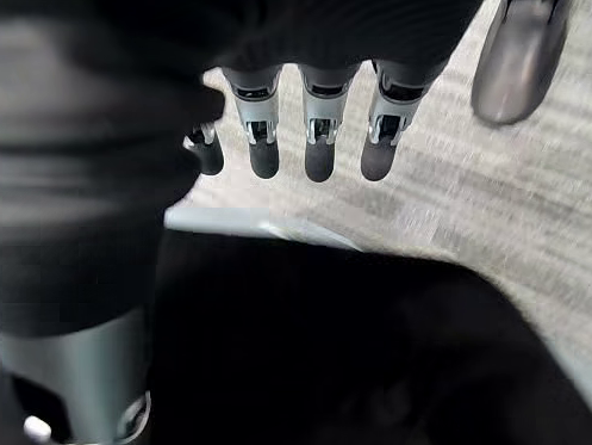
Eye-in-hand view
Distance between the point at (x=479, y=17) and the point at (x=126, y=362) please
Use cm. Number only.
49.1
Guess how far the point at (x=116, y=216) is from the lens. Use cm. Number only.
5.3
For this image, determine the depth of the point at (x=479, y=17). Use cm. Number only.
42.8
